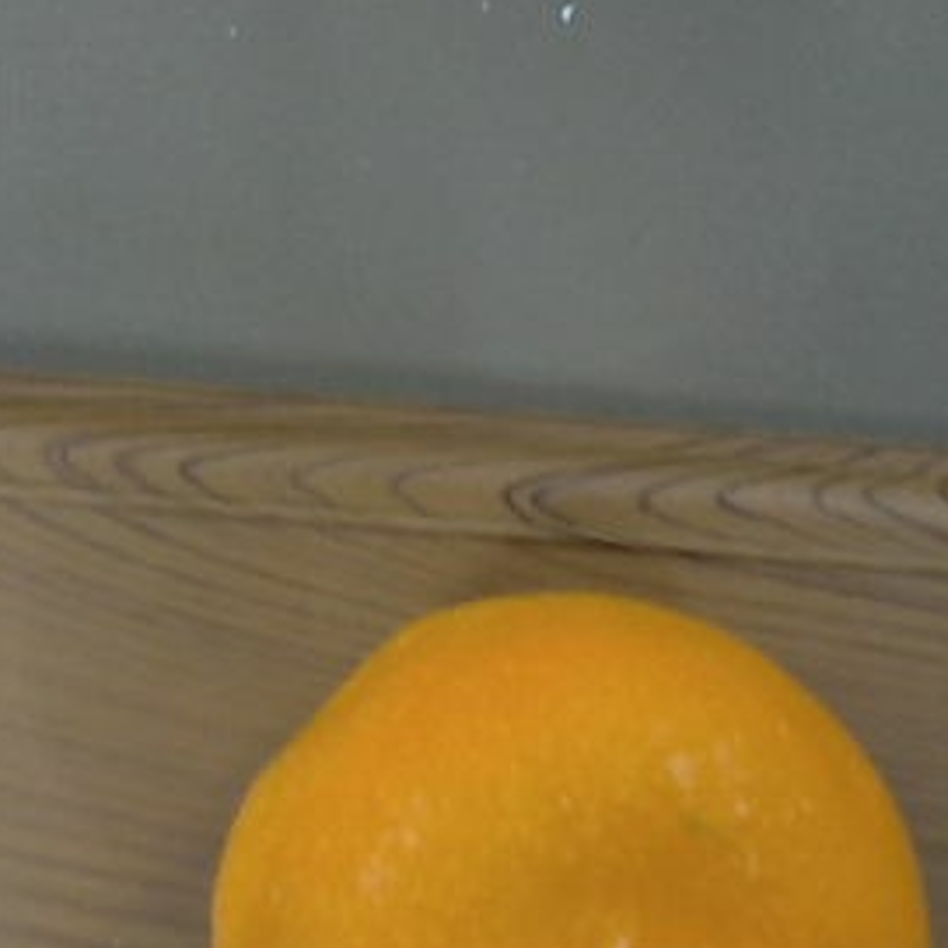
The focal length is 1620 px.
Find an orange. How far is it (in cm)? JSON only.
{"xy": [571, 841], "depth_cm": 15.8}
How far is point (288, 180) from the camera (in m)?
0.223
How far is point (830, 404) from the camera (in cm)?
22.3
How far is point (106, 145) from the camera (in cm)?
22.3
